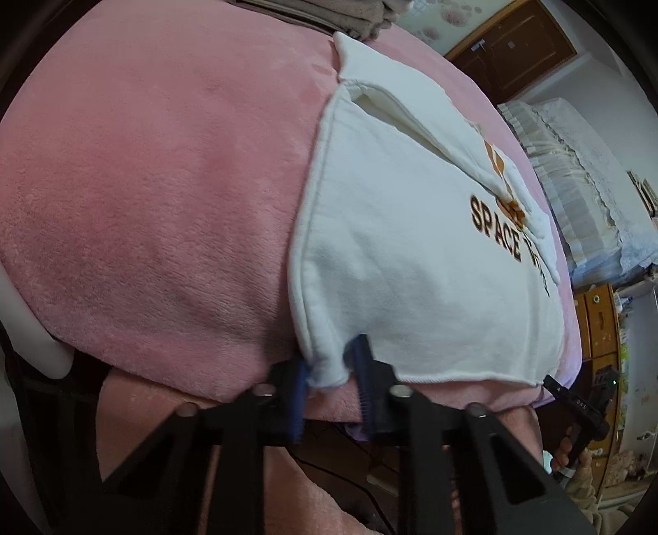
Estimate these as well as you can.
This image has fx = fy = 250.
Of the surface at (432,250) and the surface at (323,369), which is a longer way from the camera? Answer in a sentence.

I'd go with the surface at (432,250).

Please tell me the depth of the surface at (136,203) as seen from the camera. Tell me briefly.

Roughly 7.3 centimeters.

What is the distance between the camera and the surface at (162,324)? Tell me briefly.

Close to 7.7 centimeters.

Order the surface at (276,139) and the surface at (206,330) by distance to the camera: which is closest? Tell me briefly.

The surface at (206,330).

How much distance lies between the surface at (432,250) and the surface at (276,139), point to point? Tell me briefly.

10.5 centimeters or so.

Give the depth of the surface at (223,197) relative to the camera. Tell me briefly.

Maybe 9.1 centimeters.

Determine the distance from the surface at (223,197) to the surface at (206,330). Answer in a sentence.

The distance is about 5.2 centimeters.

